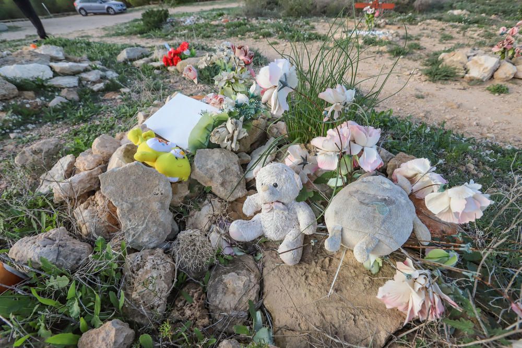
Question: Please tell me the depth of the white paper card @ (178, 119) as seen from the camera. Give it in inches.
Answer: From the lens, the white paper card @ (178, 119) is about 36.8 in away.

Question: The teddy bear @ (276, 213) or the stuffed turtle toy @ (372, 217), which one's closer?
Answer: Of the teddy bear @ (276, 213) and the stuffed turtle toy @ (372, 217), the one nearer the lens is the stuffed turtle toy.

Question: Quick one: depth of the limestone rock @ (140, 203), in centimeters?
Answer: The limestone rock @ (140, 203) is at a depth of 70.0 cm.

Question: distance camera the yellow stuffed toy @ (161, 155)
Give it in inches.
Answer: The z-distance from the camera to the yellow stuffed toy @ (161, 155) is 30.2 in.

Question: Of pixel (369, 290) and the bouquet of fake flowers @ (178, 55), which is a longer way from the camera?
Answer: Of pixel (369, 290) and the bouquet of fake flowers @ (178, 55), the one with the larger depth is the bouquet of fake flowers @ (178, 55).

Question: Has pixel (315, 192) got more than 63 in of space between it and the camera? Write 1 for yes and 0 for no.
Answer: 0

